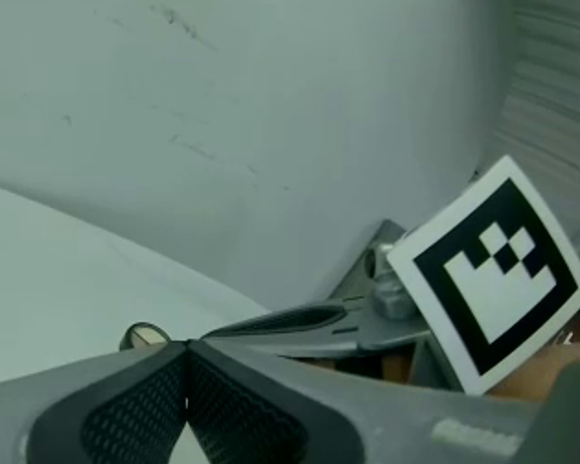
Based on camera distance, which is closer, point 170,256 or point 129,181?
point 129,181

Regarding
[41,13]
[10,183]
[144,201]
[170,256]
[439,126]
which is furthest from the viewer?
[439,126]

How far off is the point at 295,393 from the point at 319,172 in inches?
25.33

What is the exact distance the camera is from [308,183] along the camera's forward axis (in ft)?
2.227

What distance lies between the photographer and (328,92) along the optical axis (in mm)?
573

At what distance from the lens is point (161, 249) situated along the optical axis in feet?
1.582

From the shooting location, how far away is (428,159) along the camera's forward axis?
1151mm

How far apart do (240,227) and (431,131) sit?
883 millimetres

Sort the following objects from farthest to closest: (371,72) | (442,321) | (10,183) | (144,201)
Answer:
(371,72) > (144,201) > (10,183) > (442,321)

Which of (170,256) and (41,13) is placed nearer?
(41,13)

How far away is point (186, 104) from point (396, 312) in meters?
0.396

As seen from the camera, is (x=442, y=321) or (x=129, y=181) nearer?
(x=442, y=321)

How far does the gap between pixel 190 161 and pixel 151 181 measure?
0.075 m

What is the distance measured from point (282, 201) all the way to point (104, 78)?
0.455 meters

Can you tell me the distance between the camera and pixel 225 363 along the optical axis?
90 millimetres

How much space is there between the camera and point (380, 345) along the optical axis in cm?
10.8

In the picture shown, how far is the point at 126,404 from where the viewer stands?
63 mm

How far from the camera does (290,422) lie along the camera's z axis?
66mm

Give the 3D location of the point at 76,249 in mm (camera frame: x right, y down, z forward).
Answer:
(-254, 27, 270)

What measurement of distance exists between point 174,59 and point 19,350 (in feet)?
1.309

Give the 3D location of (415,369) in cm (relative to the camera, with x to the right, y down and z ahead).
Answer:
(4.9, 5.1, 10.4)

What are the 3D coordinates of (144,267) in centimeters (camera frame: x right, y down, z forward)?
(-19.7, 5.4, 34.8)

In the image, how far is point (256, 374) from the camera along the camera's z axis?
8.4 cm
